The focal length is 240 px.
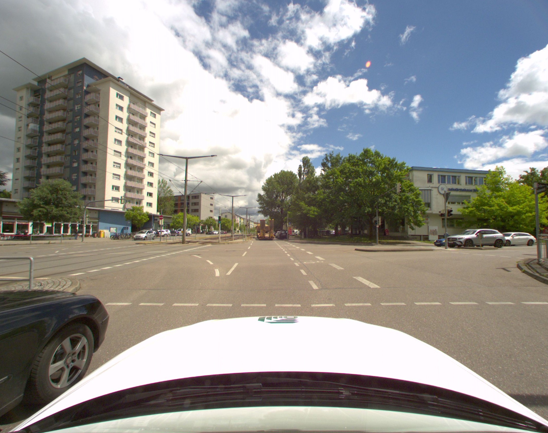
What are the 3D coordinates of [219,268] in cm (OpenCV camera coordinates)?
(-212, 199, 928)

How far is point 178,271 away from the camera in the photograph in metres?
8.74

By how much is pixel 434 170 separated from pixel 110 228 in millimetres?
57266

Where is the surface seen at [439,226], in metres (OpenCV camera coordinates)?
(21.63, 1.37, 31.81)

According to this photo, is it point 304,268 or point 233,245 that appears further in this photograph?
point 233,245

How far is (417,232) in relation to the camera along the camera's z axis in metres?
36.1

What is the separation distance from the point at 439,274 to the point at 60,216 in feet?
154

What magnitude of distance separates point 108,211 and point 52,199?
1642cm

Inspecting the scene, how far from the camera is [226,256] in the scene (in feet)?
44.6

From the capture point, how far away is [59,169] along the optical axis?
5890cm

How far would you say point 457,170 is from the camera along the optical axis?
1424 inches

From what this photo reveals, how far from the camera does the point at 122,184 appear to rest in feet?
194

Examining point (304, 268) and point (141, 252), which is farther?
point (141, 252)

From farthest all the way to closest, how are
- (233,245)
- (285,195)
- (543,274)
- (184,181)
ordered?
(285,195) → (184,181) → (233,245) → (543,274)

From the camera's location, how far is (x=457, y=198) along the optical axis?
36.2m

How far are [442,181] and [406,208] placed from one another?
18.1 m

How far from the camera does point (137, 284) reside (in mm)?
6574

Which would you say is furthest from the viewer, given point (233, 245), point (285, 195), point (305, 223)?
point (285, 195)

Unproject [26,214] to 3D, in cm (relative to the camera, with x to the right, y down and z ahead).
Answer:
(-3521, -19, 3461)

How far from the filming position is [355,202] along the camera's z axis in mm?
32317

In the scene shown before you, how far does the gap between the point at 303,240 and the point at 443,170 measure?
75.1 feet

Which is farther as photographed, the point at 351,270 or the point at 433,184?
the point at 433,184

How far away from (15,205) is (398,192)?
56396mm
